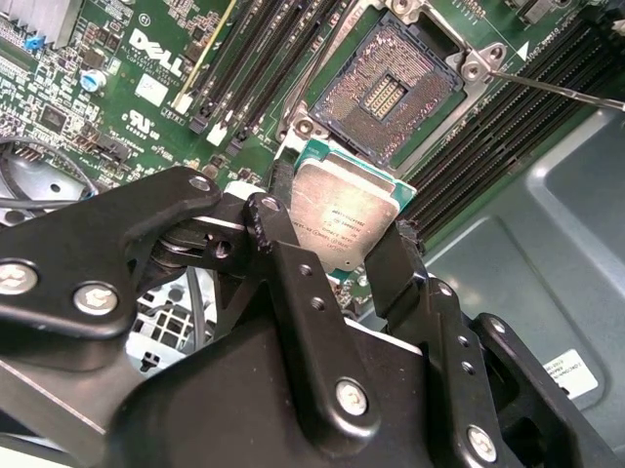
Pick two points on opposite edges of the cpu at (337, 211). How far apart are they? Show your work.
Actual size ~ 4.0 cm
Edge pixels: (292, 186), (381, 236)
Size in the image = sqrt((381 - 292)**2 + (236 - 186)**2) = 102 px
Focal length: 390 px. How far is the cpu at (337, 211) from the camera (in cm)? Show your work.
Depth = focal length * actual size / size in the image = 390 * 4.0 / 102 = 15.3 cm
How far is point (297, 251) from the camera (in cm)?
9.5
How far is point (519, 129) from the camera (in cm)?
20.0
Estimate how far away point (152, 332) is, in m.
0.265
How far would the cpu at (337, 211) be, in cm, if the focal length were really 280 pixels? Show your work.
Depth = focal length * actual size / size in the image = 280 * 4.0 / 102 = 11.0 cm
